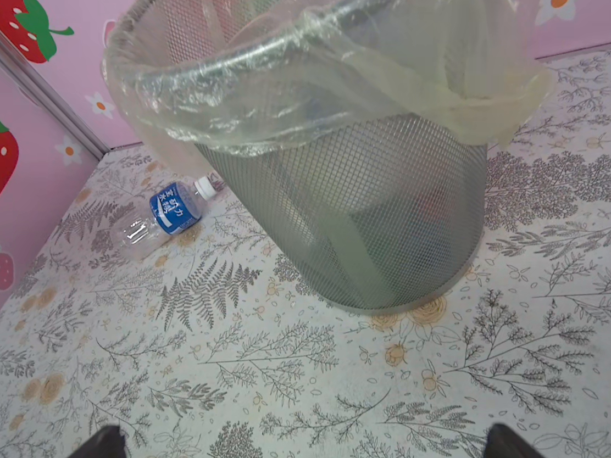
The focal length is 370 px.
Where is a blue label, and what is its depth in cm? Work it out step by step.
Position in the image: (173, 214)
Edge pixels: (161, 191), (184, 229)
Size in the image = sqrt((184 - 161)^2 + (229 - 191)^2) = 44 px
Real size: about 6.2 cm
Depth = focal length * real size / size in the image = 370 * 6.2 / 44 = 52.1 cm
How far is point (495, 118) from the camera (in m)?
0.23
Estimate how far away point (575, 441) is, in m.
0.27
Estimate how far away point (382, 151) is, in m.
0.21
